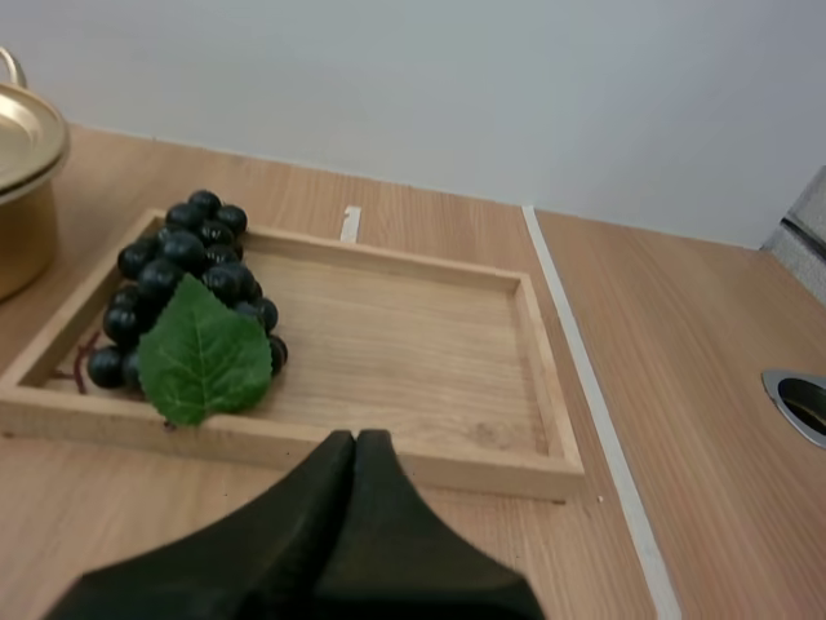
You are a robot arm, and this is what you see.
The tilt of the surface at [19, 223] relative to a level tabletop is 77 deg.
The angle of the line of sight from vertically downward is 51 deg.
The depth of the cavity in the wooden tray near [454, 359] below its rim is 16 mm.
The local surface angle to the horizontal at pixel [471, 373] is 0 deg.
